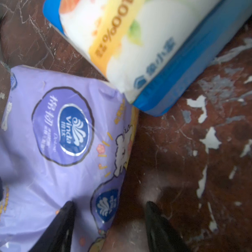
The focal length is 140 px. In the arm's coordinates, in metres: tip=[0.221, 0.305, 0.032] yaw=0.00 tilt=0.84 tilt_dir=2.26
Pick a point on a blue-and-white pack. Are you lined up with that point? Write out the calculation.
Blue-and-white pack: at (140, 54)
Where the gripper would land if it went straight down: (109, 207)
Offset right in the picture ≈ 0.040 m
Offset up in the picture ≈ 0.068 m
Picture right, in the arm's axes = (cos(yaw), sin(yaw)) = (cos(0.00), sin(0.00)) = (1.000, 0.000)
Picture up, in the arm's axes = (-sin(yaw), cos(yaw)) = (0.000, 1.000)
Move = offset right * picture right + offset up * picture up = 0.040 * (1.000, 0.000) + 0.068 * (0.000, 1.000) = (0.040, 0.068) m
Goal = tip + move = (0.221, 0.305) + (0.040, 0.068) = (0.261, 0.373) m
Distance to move = sqrt(0.040^2 + 0.068^2) = 0.079 m
Lined up (within 0.02 m)? 0.079 >= 0.02, so no
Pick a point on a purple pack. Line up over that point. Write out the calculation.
Purple pack: at (53, 135)
Where the gripper would land if it went straight down: (109, 207)
Offset right in the picture ≈ -0.024 m
Offset up in the picture ≈ 0.044 m
Picture right, in the arm's axes = (cos(yaw), sin(yaw)) = (cos(0.00), sin(0.00)) = (1.000, 0.000)
Picture up, in the arm's axes = (-sin(yaw), cos(yaw)) = (0.000, 1.000)
Move = offset right * picture right + offset up * picture up = -0.024 * (1.000, 0.000) + 0.044 * (0.000, 1.000) = (-0.024, 0.044) m
Goal = tip + move = (0.221, 0.305) + (-0.024, 0.044) = (0.197, 0.349) m
Distance to move = sqrt((-0.024)^2 + 0.044^2) = 0.050 m
Lined up before the move (within 0.02 m)? 0.050 >= 0.02, so no
